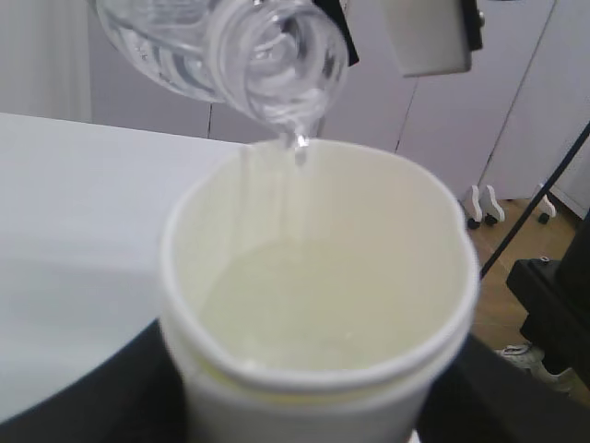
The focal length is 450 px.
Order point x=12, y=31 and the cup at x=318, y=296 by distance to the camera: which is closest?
the cup at x=318, y=296
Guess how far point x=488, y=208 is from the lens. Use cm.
approx. 240.9 cm
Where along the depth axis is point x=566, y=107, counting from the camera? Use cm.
approx. 220.1 cm
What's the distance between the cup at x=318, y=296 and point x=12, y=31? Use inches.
approx. 45.1 in
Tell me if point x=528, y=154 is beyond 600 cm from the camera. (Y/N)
N
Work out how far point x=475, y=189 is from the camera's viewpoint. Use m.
approx. 2.323 m
